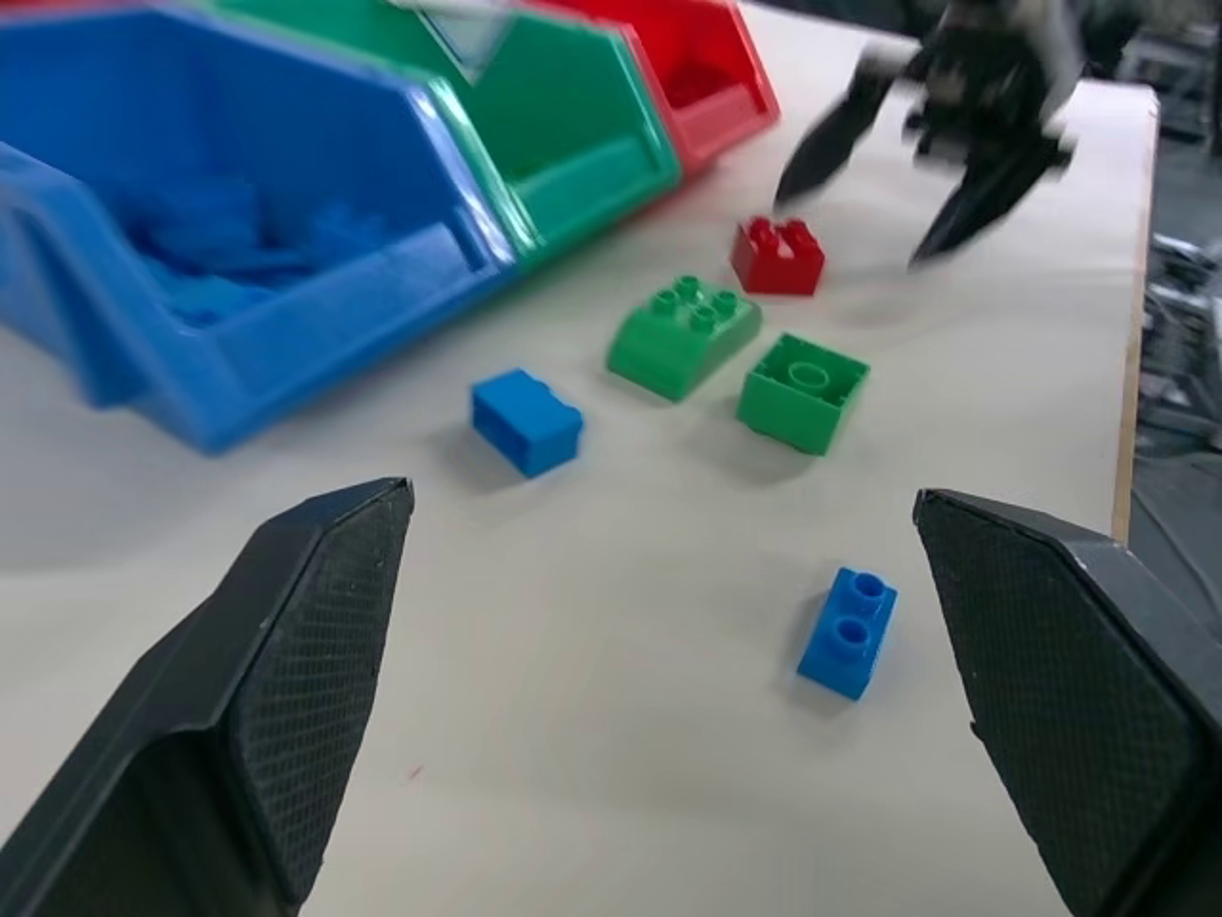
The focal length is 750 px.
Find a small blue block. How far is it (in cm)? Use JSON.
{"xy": [531, 428], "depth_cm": 21.8}
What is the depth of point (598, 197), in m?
0.299
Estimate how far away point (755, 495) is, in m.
0.222
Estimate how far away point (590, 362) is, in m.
0.269
